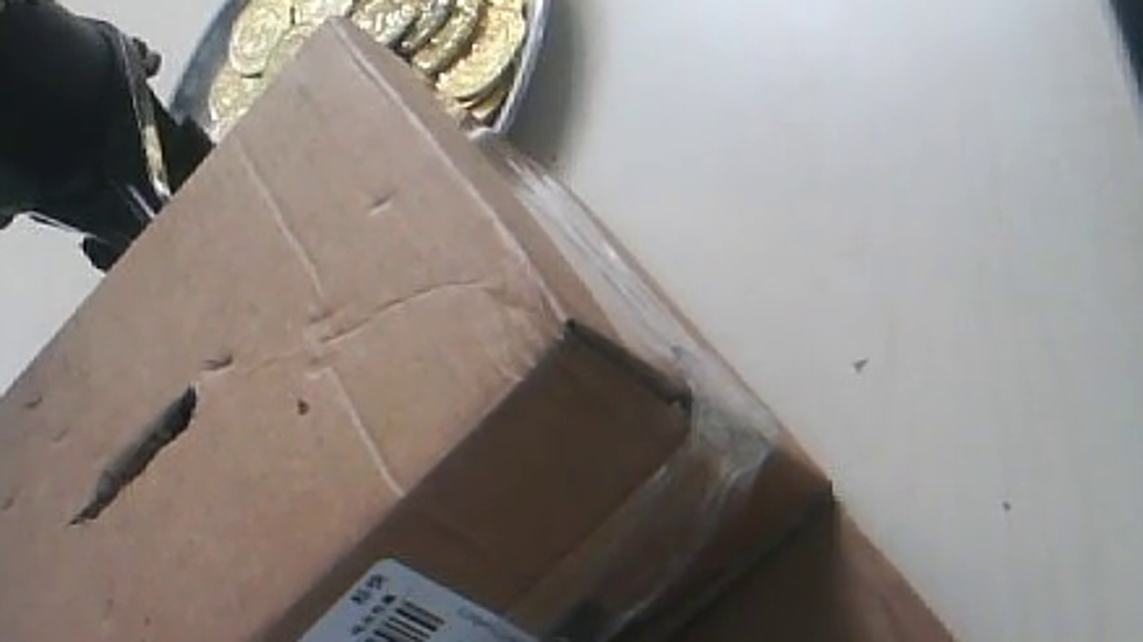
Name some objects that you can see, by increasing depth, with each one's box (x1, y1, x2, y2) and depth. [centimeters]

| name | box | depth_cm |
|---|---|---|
| gold coin | [438, 5, 527, 102] | 41.4 |
| gold coin | [209, 68, 261, 133] | 52.7 |

